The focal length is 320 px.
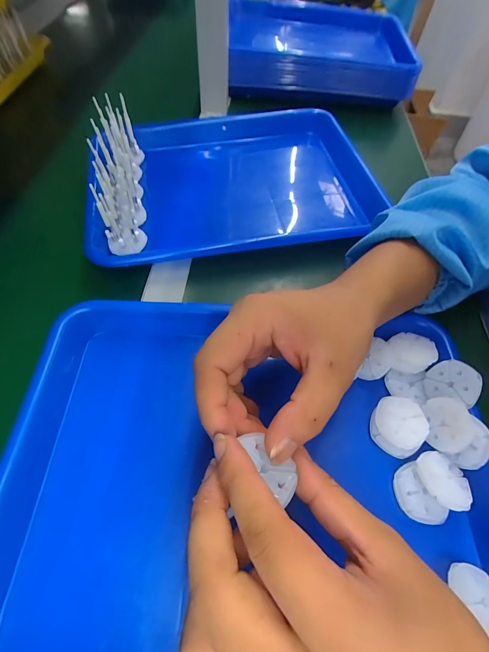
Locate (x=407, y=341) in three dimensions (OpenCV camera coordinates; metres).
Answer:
(0.139, 0.013, 0.271)

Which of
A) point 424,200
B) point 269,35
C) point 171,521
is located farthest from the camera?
point 269,35

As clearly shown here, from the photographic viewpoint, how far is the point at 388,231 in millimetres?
256

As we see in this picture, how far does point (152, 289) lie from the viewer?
325 millimetres

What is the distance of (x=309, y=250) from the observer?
0.35 m

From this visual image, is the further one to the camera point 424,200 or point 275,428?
point 424,200

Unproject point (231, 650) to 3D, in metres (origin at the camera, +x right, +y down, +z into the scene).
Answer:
(-0.005, 0.114, 0.112)

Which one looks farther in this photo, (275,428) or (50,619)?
(50,619)

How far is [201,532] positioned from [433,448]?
188 millimetres

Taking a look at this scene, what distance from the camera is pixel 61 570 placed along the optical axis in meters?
0.21

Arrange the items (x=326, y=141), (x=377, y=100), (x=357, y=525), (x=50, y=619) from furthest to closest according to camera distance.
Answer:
(x=377, y=100) → (x=326, y=141) → (x=50, y=619) → (x=357, y=525)

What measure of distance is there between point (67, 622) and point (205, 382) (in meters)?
0.17

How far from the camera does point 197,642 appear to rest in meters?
0.12

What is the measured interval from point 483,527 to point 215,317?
0.789 feet

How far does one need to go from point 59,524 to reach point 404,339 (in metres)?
0.30

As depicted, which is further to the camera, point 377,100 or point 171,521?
point 377,100

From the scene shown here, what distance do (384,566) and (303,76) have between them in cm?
60.4

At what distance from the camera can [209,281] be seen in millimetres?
341

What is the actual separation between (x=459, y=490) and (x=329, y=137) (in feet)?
1.52

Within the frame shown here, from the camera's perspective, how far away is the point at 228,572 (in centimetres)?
12.1

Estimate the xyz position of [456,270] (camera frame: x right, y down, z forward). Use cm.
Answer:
(16.4, -4.3, 24.6)

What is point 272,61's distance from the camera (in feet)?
1.57

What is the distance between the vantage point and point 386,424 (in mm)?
239
